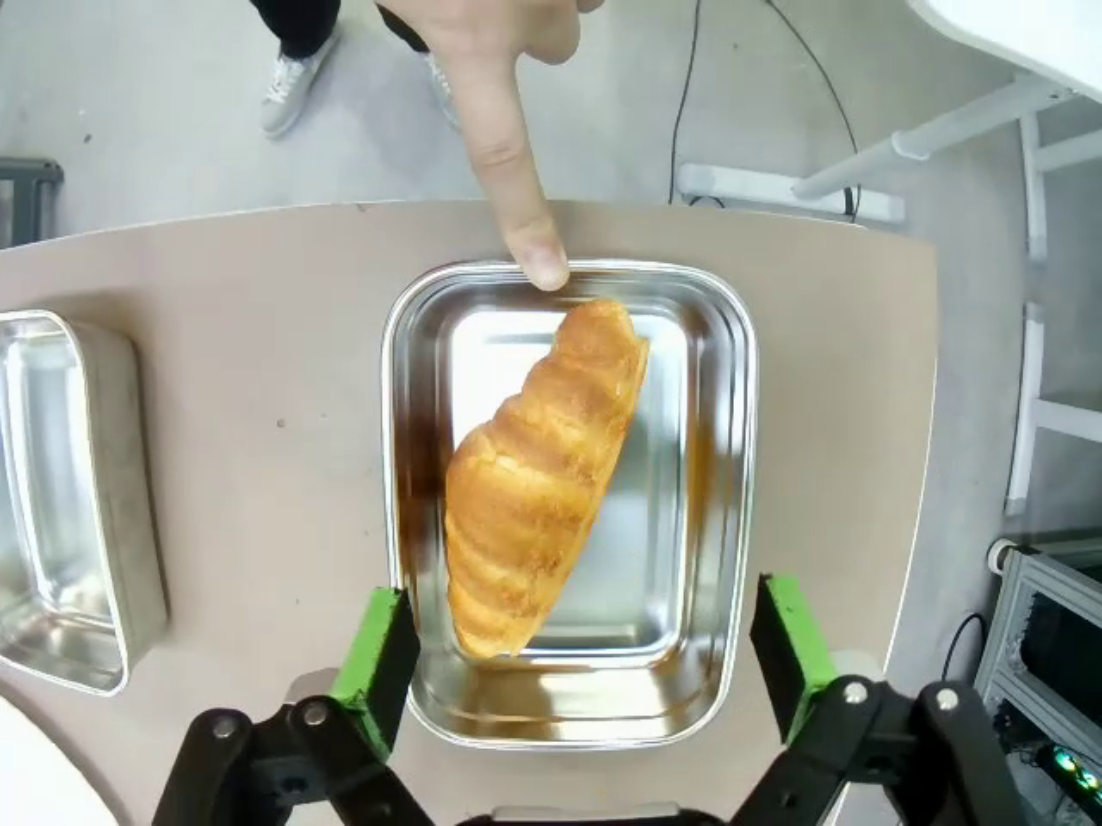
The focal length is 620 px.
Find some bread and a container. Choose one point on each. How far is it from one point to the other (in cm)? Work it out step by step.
Bread: pixel (539, 482), depth ≈ 19.3 cm
Container: pixel (720, 515), depth ≈ 22.9 cm
Difference across the image ≈ 7.0 cm
Depth difference = 22.9 - 19.3 = 3.6 cm
Straight-line distance = √(difference across the image² + depth difference²) = √(7.0² + 3.6²) = 7.9 cm
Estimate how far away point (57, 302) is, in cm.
24.9
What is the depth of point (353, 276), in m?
0.250
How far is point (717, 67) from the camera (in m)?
1.023
